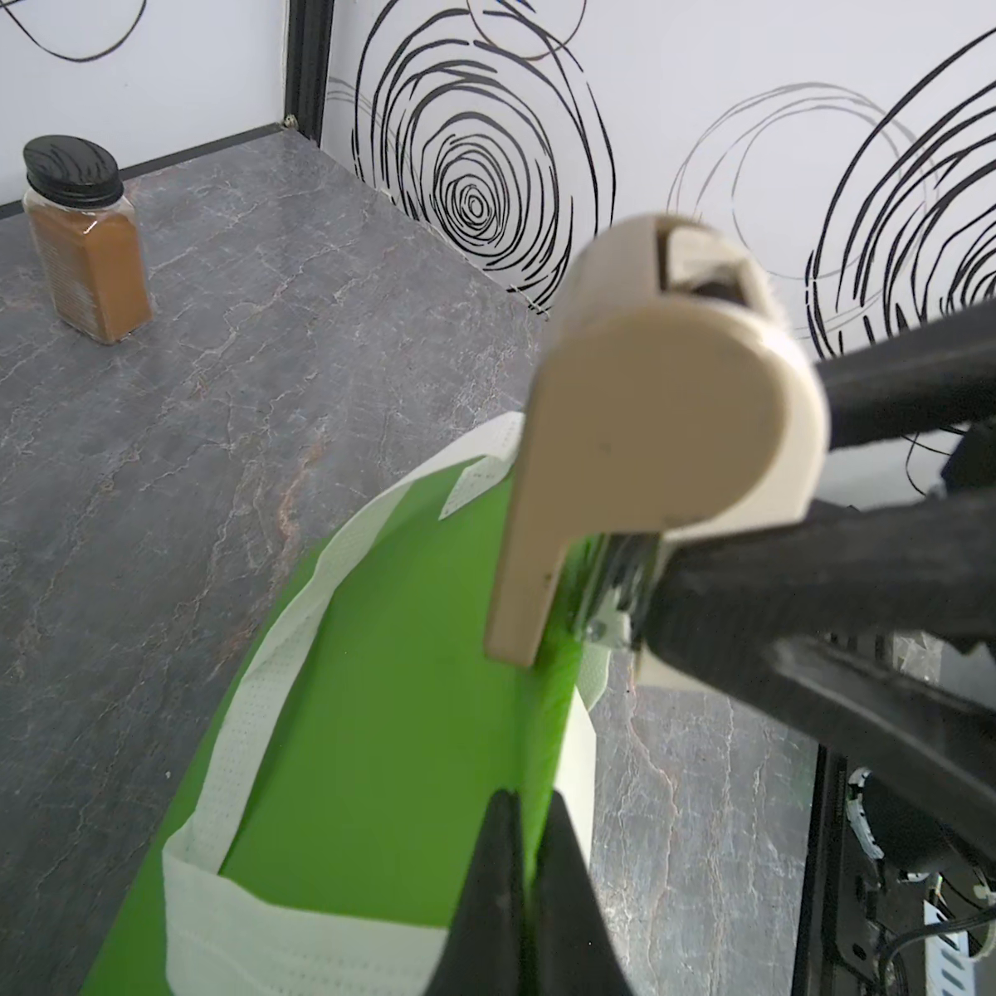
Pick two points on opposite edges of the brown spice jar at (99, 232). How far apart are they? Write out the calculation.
Real span ≈ 5.7 cm
Opposite edges: (38, 252), (135, 221)
Apparent span = √((135 - 38)² + (252 - 221)²) = 102 px
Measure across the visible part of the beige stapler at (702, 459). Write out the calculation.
Real span ≈ 3.2 cm
Opposite edges: (524, 427), (816, 481)
Apparent span = √((816 - 524)² + (481 - 427)²) = 297 px
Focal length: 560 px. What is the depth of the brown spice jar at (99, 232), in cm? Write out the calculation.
Depth = focal length · real span / apparent span = 560 · 5.7 / 102 = 31.3 cm
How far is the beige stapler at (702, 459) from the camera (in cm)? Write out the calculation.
Depth = focal length · real span / apparent span = 560 · 3.2 / 297 = 6.0 cm
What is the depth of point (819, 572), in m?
0.06
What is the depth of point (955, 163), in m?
0.41
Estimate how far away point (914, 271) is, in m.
0.46
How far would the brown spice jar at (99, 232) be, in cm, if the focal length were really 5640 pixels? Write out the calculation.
Depth = focal length · real span / apparent span = 5640 · 5.7 / 102 = 315.2 cm
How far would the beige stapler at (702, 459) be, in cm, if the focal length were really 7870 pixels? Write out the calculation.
Depth = focal length · real span / apparent span = 7870 · 3.2 / 297 = 84.8 cm
